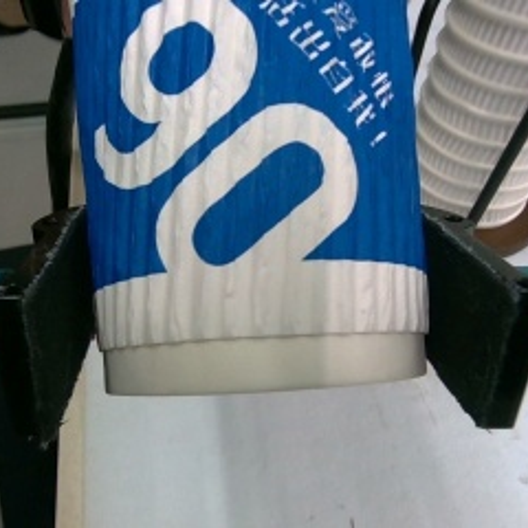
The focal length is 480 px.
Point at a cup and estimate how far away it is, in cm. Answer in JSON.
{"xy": [245, 95], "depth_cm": 7.8}
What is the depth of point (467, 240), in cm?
8.9
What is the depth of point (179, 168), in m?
0.08
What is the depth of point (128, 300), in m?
0.08
